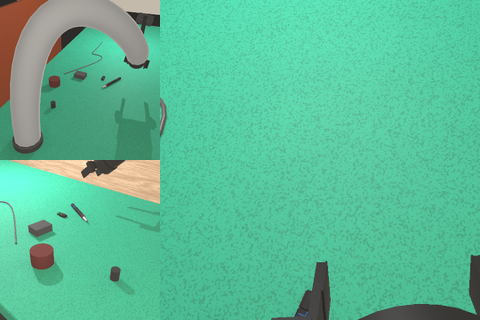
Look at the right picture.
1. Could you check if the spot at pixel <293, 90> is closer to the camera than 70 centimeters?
yes
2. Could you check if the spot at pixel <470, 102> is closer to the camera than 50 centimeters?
yes
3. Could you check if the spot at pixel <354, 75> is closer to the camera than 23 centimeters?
no
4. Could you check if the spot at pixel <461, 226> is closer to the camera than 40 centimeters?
yes
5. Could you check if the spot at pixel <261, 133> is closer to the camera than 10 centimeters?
no
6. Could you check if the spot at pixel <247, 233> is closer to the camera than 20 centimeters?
no
